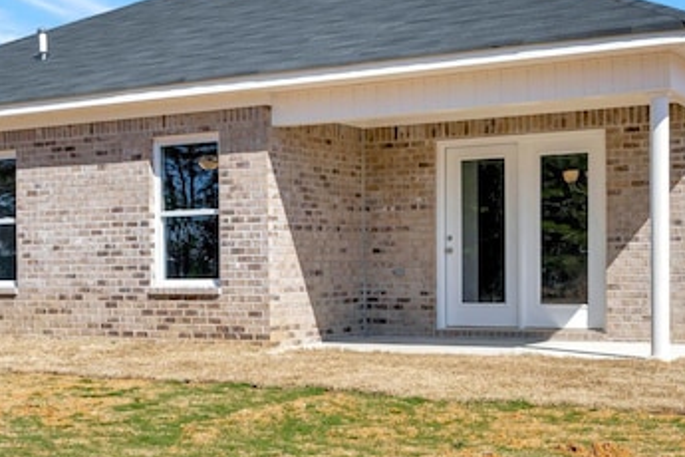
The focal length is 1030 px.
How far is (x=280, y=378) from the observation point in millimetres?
8967

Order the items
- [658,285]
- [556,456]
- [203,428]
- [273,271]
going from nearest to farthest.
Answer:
[556,456], [203,428], [658,285], [273,271]

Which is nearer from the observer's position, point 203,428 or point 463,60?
point 203,428

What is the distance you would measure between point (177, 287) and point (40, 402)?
410cm

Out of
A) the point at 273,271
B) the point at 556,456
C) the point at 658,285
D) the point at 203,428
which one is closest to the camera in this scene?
the point at 556,456

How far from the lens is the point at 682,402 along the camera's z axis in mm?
7614

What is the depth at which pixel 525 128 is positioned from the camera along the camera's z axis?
12.4 metres

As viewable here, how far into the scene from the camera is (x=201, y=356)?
413 inches

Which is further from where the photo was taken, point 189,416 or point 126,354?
point 126,354

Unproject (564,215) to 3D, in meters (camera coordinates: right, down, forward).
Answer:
(2.64, -0.15, 12.35)

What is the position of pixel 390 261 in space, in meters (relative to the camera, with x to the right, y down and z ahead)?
(0.61, 0.42, 13.21)

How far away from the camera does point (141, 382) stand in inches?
359

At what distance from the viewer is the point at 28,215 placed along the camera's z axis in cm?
1307

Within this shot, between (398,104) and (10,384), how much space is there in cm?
480

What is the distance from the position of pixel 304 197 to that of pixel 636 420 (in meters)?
5.86

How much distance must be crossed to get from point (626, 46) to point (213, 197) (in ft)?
16.5

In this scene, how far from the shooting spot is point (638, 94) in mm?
9917

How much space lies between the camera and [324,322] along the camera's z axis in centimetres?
1248

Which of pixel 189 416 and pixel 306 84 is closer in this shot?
pixel 189 416

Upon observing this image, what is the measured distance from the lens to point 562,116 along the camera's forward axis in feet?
39.9

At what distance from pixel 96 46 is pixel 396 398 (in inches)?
342

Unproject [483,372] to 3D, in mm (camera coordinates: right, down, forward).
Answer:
(1239, 1268, 9104)

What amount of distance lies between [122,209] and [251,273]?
1.97m
